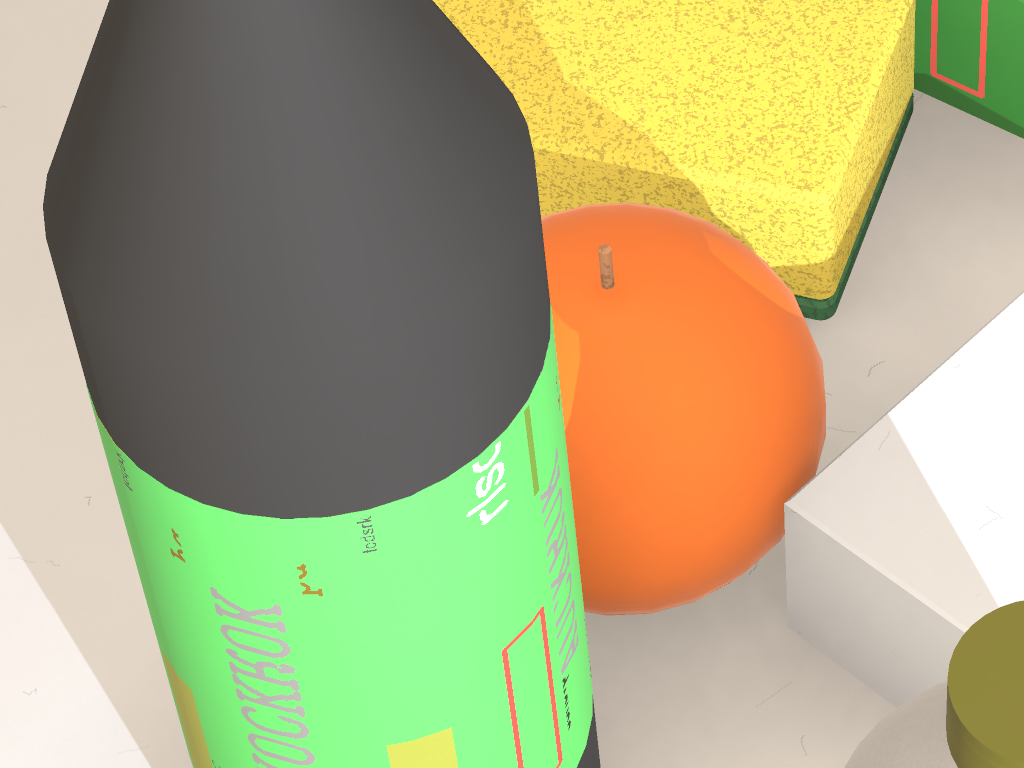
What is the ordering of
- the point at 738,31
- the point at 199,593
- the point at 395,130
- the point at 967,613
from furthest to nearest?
1. the point at 738,31
2. the point at 967,613
3. the point at 199,593
4. the point at 395,130

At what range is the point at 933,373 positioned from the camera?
0.677 m

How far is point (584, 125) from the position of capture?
0.731 m

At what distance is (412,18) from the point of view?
0.498 metres

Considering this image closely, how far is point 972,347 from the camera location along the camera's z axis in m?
0.680

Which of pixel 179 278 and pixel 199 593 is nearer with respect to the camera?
pixel 179 278

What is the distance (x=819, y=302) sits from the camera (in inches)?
29.10

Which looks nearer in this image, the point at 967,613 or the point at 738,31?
the point at 967,613

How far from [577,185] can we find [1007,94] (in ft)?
0.337

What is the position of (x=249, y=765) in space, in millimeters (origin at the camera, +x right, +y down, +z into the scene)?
(-46, 66, 598)

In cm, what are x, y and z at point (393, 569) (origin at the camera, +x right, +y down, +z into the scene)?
(-1.9, 2.9, 54.5)

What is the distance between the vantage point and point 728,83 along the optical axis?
2.412ft

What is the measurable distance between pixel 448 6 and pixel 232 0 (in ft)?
0.930

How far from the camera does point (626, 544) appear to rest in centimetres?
65.2

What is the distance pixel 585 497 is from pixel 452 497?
111 millimetres

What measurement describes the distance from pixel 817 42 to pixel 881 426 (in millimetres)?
109

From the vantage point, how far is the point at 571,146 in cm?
72.8
